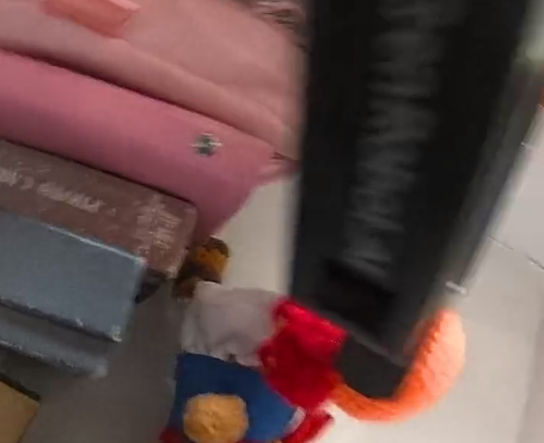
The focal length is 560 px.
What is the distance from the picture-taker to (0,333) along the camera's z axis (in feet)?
0.487

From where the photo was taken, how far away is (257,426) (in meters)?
0.147

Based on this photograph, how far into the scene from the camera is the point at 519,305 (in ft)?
0.886

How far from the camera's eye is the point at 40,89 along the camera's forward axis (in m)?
0.163

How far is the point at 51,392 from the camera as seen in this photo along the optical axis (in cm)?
18.7

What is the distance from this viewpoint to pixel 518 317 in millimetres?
268

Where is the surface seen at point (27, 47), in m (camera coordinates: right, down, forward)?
(-0.078, -0.061, 0.174)

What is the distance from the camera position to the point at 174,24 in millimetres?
186

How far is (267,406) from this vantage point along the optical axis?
0.149m

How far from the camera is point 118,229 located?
167 millimetres
